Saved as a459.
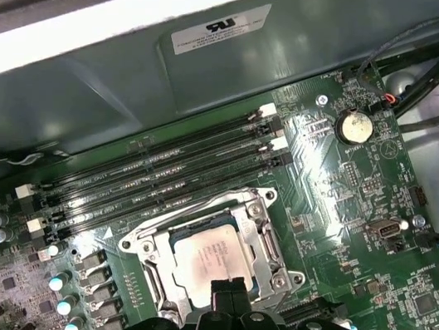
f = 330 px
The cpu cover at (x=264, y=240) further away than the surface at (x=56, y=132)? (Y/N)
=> Y
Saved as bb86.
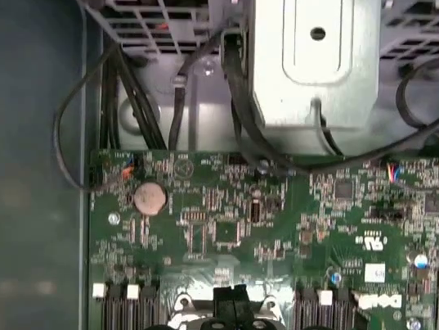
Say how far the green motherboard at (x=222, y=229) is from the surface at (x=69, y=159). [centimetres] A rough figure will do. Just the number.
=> 10
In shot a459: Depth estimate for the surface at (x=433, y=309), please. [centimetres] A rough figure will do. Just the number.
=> 22
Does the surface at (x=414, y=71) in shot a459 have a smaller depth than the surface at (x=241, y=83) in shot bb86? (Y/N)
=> N
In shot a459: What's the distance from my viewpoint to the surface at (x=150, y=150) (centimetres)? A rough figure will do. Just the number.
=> 20
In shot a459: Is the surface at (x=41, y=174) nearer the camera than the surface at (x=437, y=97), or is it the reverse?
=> surface at (x=41, y=174)
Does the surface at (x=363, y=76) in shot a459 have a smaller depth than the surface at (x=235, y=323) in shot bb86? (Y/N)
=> N
